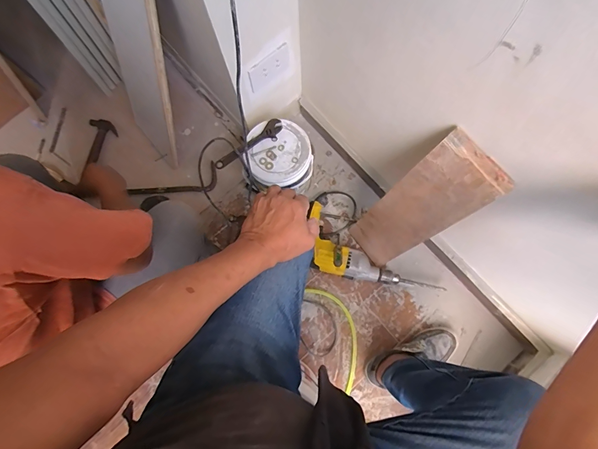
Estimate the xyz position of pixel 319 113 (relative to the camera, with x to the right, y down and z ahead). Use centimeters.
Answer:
(6.3, -33.6, 100.5)

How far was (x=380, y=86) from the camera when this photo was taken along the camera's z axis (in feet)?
2.238

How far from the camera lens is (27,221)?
1.190ft

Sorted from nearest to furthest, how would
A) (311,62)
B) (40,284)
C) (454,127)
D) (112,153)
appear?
(40,284) < (454,127) < (311,62) < (112,153)

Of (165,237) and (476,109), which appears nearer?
(476,109)

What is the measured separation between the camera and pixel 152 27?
25.09 inches

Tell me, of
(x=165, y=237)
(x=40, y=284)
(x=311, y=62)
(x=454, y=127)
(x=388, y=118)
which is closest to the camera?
(x=40, y=284)

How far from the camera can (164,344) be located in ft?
1.090

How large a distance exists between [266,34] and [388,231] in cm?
52.5

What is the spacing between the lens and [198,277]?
38.3 cm

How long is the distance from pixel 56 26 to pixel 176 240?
0.719 meters

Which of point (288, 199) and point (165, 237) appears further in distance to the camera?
point (165, 237)

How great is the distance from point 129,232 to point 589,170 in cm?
63.3

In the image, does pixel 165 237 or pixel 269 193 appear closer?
pixel 269 193

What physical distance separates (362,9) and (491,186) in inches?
14.64

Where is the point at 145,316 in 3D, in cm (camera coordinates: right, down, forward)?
(-14.8, 8.9, 32.0)

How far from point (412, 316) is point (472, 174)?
501mm

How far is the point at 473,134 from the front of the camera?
543 mm

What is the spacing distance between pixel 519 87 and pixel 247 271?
0.422m

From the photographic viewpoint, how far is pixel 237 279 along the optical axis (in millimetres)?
413

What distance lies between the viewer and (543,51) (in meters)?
0.375

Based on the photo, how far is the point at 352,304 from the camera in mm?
947

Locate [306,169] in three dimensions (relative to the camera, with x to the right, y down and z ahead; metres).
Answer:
(0.018, -0.140, 0.845)
